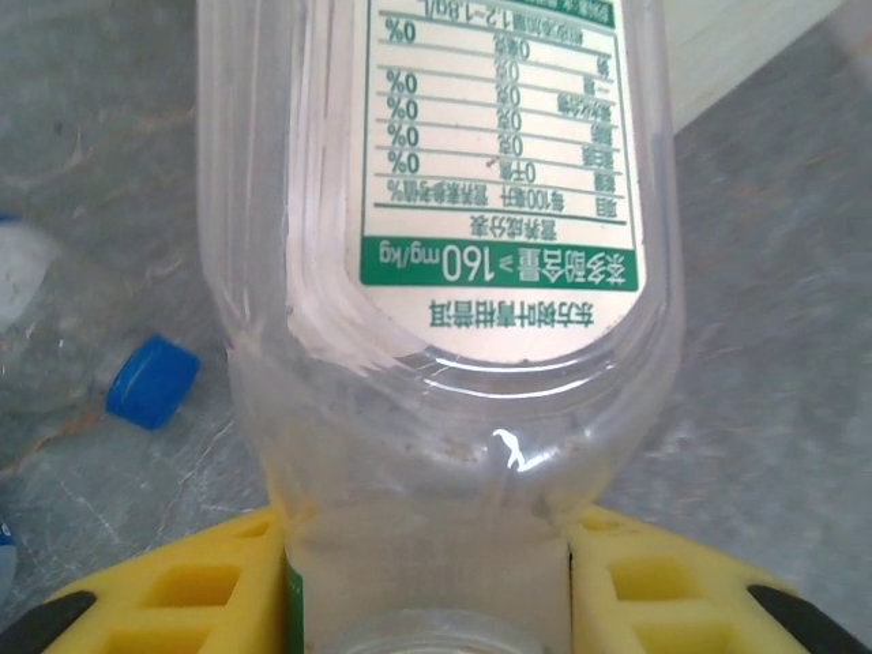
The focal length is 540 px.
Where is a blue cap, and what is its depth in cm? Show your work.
Location: (158, 374)
Opposite edges: (129, 421), (176, 344)
Apparent span = √((176 − 129)² + (421 − 344)²) = 90 px
Actual span ≈ 2.9 cm
Distance from the camera = focal length × actual span / apparent span = 540 × 2.9 / 90 = 17.4 cm
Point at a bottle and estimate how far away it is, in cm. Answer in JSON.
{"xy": [71, 346], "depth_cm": 17.0}
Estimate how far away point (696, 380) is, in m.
0.291
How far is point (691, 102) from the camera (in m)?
0.203
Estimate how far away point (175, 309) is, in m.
0.223
